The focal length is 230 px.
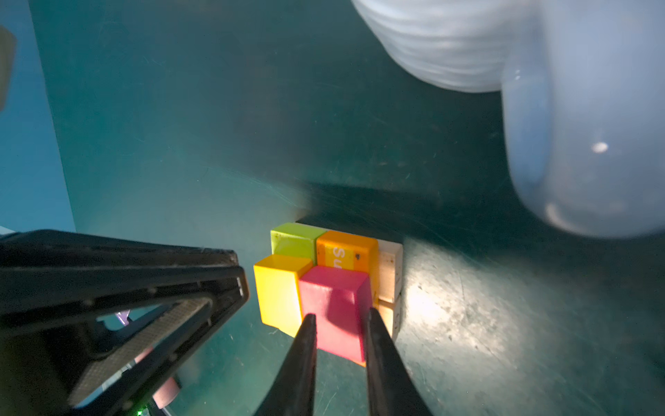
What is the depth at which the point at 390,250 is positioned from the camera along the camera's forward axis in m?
0.116

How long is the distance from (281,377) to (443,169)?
97 mm

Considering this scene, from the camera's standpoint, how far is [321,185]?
0.471 ft

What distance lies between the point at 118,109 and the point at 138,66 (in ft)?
0.246

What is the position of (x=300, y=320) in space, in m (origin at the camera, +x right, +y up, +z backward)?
(-0.016, -0.058, -0.111)

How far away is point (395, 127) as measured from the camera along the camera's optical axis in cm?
11.5

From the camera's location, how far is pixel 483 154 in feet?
0.324

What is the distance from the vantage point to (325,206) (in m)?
0.145

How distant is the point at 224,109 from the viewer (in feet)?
0.581

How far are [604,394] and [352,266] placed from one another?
10.7 cm

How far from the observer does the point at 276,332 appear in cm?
19.0

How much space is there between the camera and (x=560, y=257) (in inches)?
3.60

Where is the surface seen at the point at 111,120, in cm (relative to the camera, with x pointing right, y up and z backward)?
(-27.7, 8.1, -28.9)

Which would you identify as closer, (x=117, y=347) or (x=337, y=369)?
(x=117, y=347)

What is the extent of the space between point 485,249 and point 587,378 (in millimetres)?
58

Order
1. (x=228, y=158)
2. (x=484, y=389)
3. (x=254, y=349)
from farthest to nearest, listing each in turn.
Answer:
1. (x=254, y=349)
2. (x=228, y=158)
3. (x=484, y=389)

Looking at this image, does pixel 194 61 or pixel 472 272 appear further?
pixel 194 61

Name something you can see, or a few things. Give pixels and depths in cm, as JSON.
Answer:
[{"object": "pink cube", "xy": [332, 298], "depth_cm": 9.7}]
